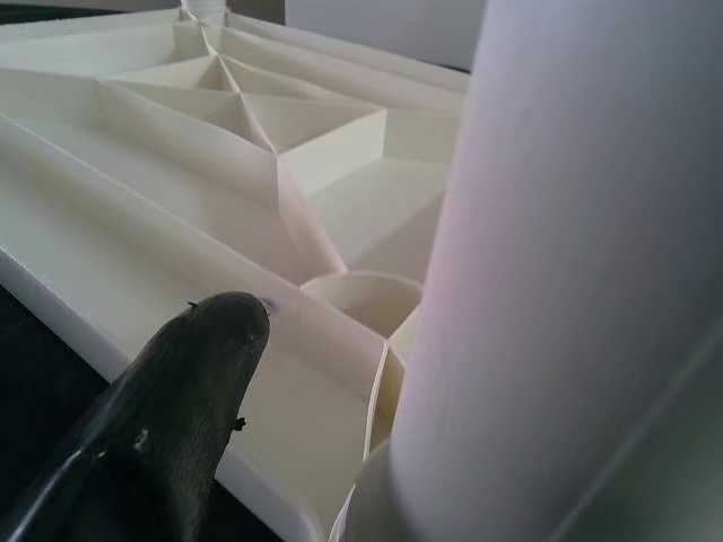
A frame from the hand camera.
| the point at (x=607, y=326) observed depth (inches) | 2.4 |
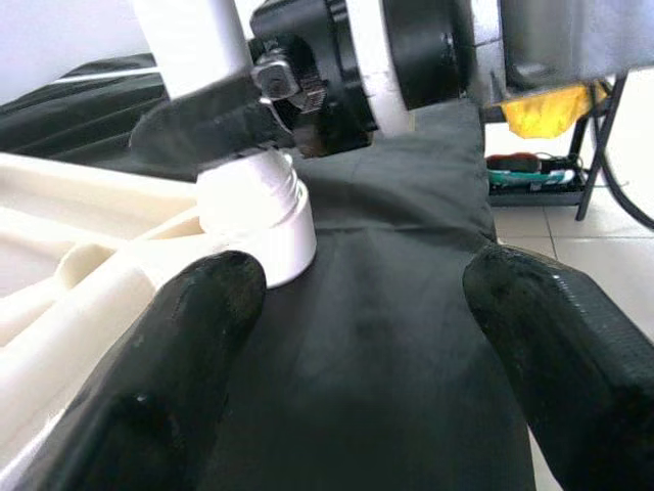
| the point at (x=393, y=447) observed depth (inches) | 5.9 |
